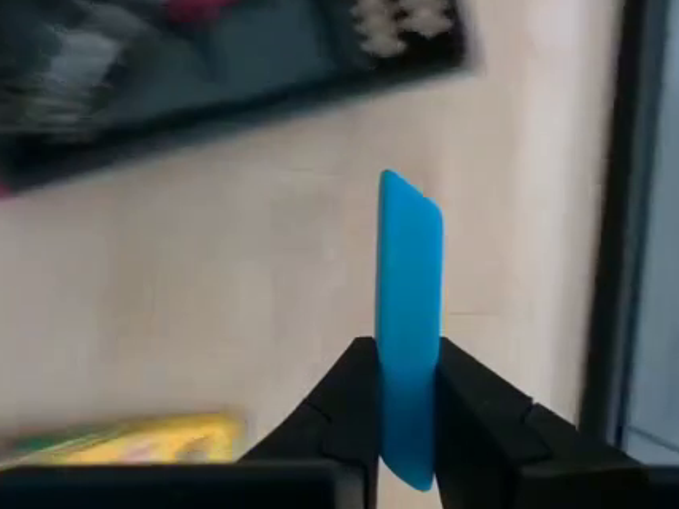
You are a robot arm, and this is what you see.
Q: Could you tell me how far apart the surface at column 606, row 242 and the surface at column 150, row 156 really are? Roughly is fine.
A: Just about 0.23 meters.
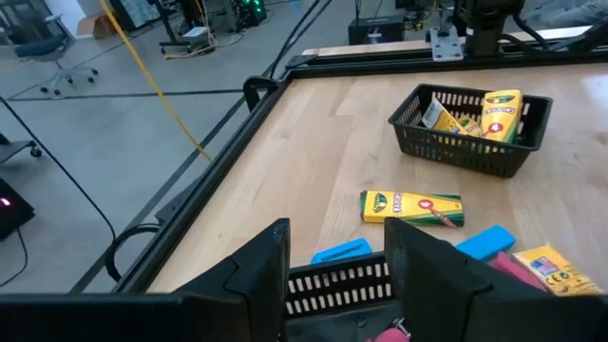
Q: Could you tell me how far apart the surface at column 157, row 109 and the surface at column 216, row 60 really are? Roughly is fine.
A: Just about 1.28 meters.
